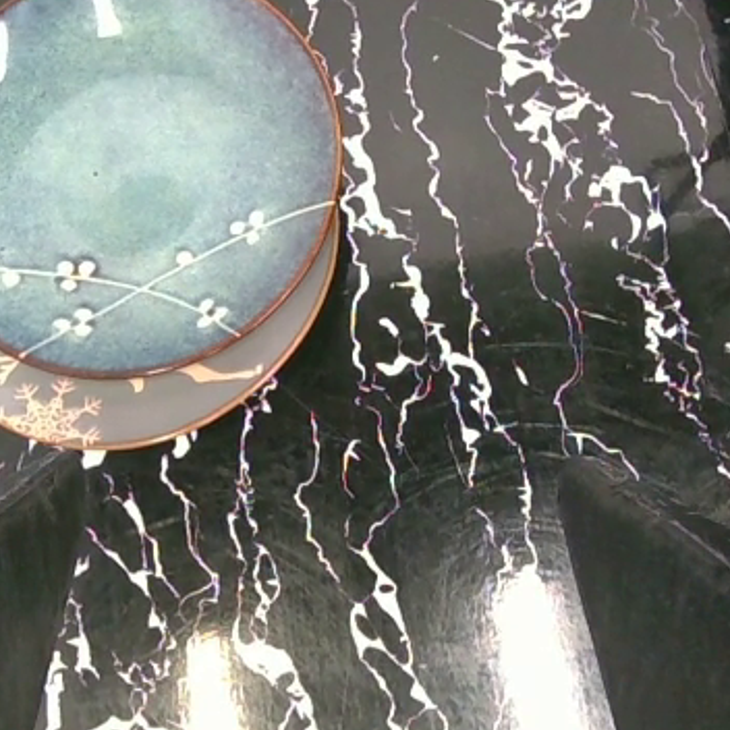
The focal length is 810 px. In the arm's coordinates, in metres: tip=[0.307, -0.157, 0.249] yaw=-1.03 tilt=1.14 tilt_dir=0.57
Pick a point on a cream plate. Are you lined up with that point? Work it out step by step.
Cream plate: at (88, 409)
Where the gripper would land, going straight down: (359, 556)
Gap right in the image ≈ -0.126 m
Gap up in the image ≈ 0.064 m
Image right, in the arm's axes = (cos(yaw), sin(yaw)) = (cos(-1.03), sin(-1.03)) = (0.515, -0.857)
Image up, in the arm's axes = (-sin(yaw), cos(yaw)) = (0.857, 0.515)
Move = gap right * image right + gap up * image up = -0.126 * (0.515, -0.857) + 0.064 * (0.857, 0.515) = (-0.010, 0.141) m
New position = tip + move = (0.307, -0.157) + (-0.010, 0.141) = (0.297, -0.016) m
Distance to move = sqrt((-0.010)^2 + 0.141^2) = 0.141 m
Lined up (within 0.02 m)? 0.141 >= 0.02, so no
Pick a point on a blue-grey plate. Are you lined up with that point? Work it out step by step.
Blue-grey plate: at (119, 160)
Where the gripper would land, going straight down: (359, 556)
Gap right in the image ≈ -0.121 m
Gap up in the image ≈ 0.191 m
Image right, in the arm's axes = (cos(yaw), sin(yaw)) = (cos(-1.03), sin(-1.03)) = (0.515, -0.857)
Image up, in the arm's axes = (-sin(yaw), cos(yaw)) = (0.857, 0.515)
Move = gap right * image right + gap up * image up = -0.121 * (0.515, -0.857) + 0.191 * (0.857, 0.515) = (0.101, 0.202) m
New position = tip + move = (0.307, -0.157) + (0.101, 0.202) = (0.408, 0.045) m
Distance to move = sqrt(0.101^2 + 0.202^2) = 0.226 m
Lined up (within 0.02 m)? 0.226 >= 0.02, so no
